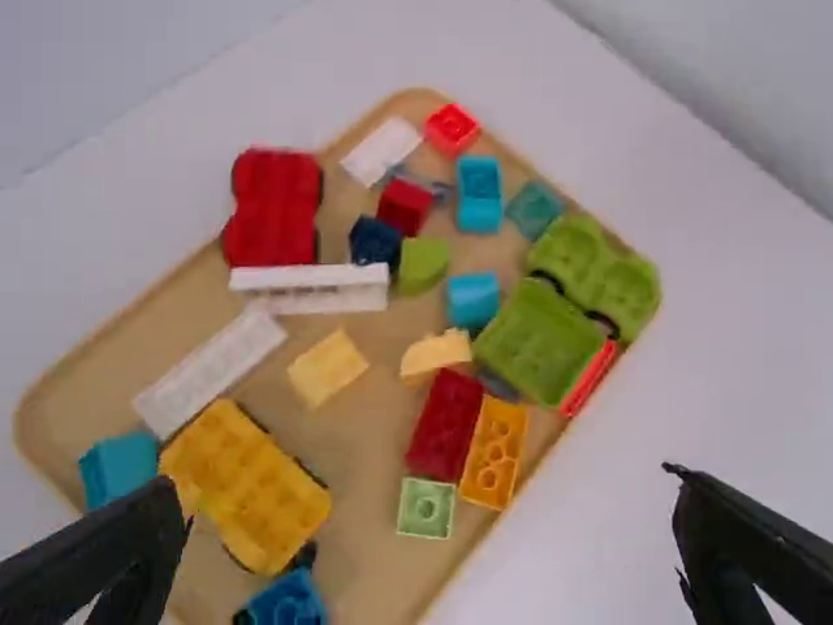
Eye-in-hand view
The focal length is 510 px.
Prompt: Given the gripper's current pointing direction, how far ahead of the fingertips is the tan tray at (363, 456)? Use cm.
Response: Around 18.2 centimetres.

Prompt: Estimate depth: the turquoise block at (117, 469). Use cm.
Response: Around 28.2 centimetres.

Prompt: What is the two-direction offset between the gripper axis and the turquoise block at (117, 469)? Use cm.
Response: 17.4 centimetres to the left and 12.8 centimetres down.

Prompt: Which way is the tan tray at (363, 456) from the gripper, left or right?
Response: Left.

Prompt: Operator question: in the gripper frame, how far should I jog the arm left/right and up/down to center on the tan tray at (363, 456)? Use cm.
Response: 4.1 centimetres to the left and 14.9 centimetres down.

